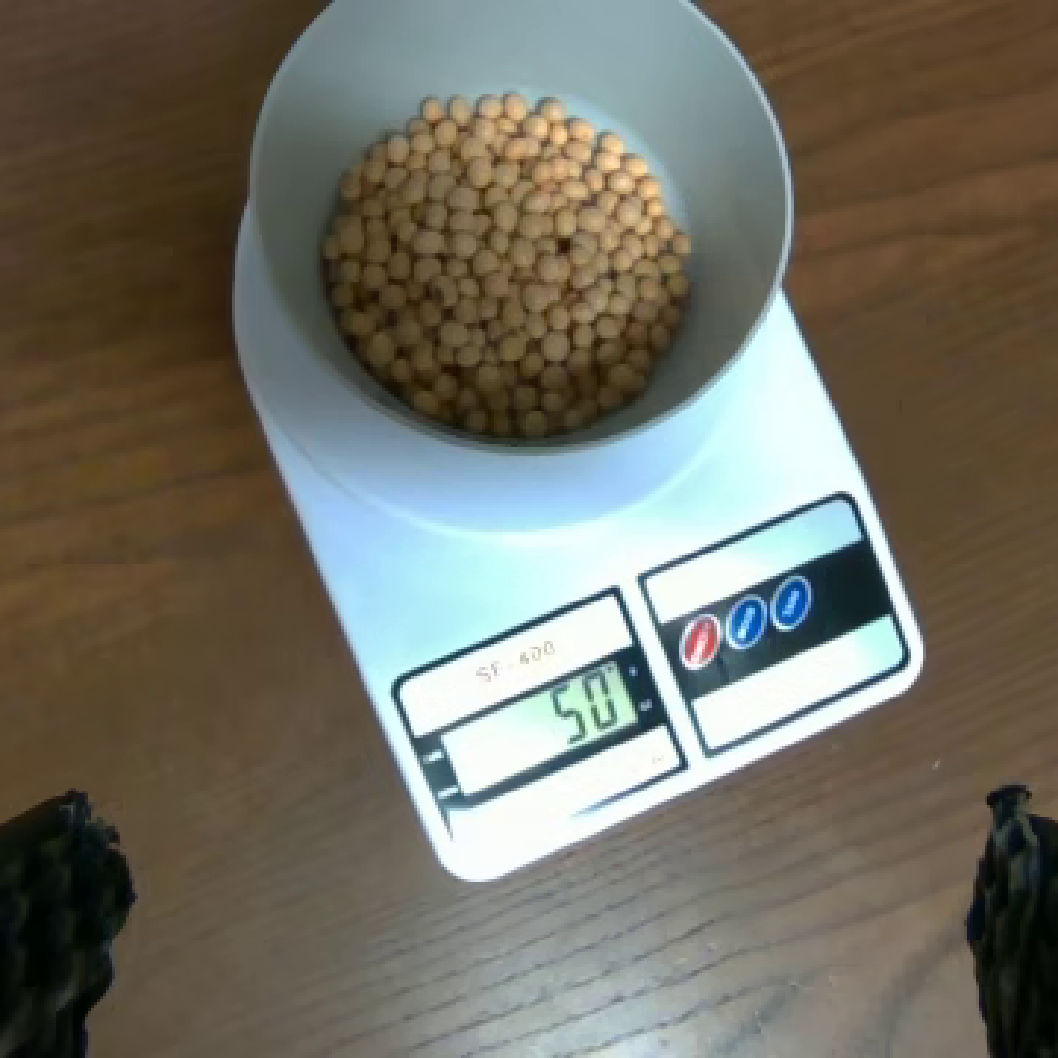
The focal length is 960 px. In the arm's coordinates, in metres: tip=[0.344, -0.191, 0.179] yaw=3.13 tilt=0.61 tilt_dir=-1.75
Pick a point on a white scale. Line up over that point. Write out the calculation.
White scale: pixel (624, 601)
Where the gripper would land: (480, 743)
Error right in the image ~ 0.039 m
Error up in the image ~ 0.038 m
Image right, in the arm's axes = (cos(yaw), sin(yaw)) = (cos(3.13), sin(3.13)) = (-1.000, 0.012)
Image up, in the arm's axes = (-sin(yaw), cos(yaw)) = (-0.012, -1.000)
Move = error right * image right + error up * image up = 0.039 * (-1.000, 0.012) + 0.038 * (-0.012, -1.000) = (-0.039, -0.038) m
New position = tip + move = (0.344, -0.191) + (-0.039, -0.038) = (0.305, -0.229) m
Distance to move = sqrt((-0.039)**2 + (-0.038)**2) = 0.054 m
Lined up before moving (within 0.02 m)? 0.054 >= 0.02, so no
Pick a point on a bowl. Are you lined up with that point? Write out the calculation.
Bowl: pixel (645, 69)
Where the gripper would land: (480, 743)
Error right in the image ~ 0.035 m
Error up in the image ~ 0.166 m
Image right, in the arm's axes = (cos(yaw), sin(yaw)) = (cos(3.13), sin(3.13)) = (-1.000, 0.012)
Image up, in the arm's axes = (-sin(yaw), cos(yaw)) = (-0.012, -1.000)
Move = error right * image right + error up * image up = 0.035 * (-1.000, 0.012) + 0.166 * (-0.012, -1.000) = (-0.037, -0.166) m
New position = tip + move = (0.344, -0.191) + (-0.037, -0.166) = (0.307, -0.357) m
Distance to move = sqrt((-0.037)**2 + (-0.166)**2) = 0.170 m
Lined up (within 0.02 m)? 0.170 >= 0.02, so no
